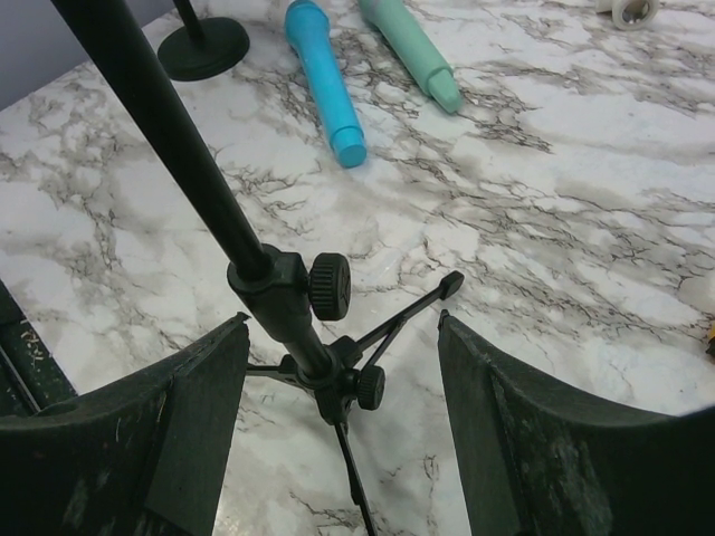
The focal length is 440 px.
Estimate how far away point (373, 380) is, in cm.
21.1
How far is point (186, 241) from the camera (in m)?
0.36
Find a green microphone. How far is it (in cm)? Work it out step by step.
Pixel: (410, 44)
Edge pixels: (401, 61), (428, 39)
Apparent span = √((428 − 401)² + (61 − 39)²) = 35 px
Actual span ≈ 3.1 cm
Depth = focal length × actual span ÷ apparent span = 440 × 3.1 ÷ 35 = 39.0 cm
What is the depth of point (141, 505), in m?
0.07
